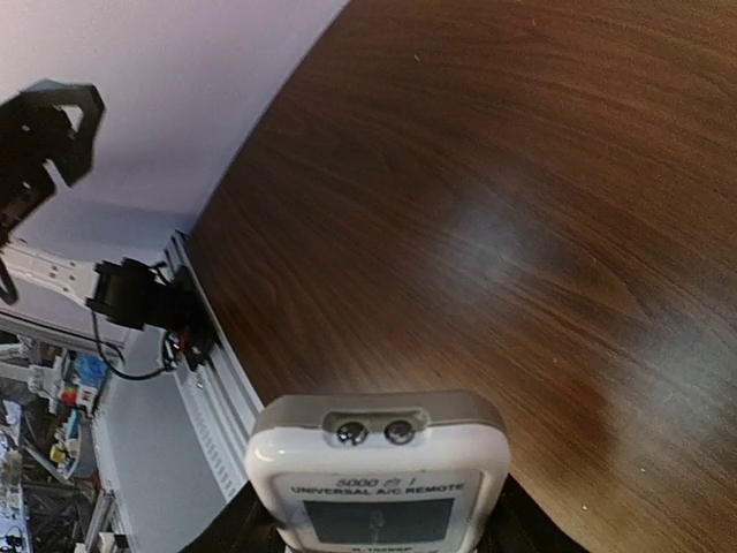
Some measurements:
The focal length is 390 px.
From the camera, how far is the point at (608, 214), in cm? 23.4 cm
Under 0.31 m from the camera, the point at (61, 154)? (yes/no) Yes
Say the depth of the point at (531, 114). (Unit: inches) 11.6 in
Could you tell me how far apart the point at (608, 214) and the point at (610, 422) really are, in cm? 13.7 cm
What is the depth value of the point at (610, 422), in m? 0.196 m
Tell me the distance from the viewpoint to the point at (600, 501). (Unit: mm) 182 mm
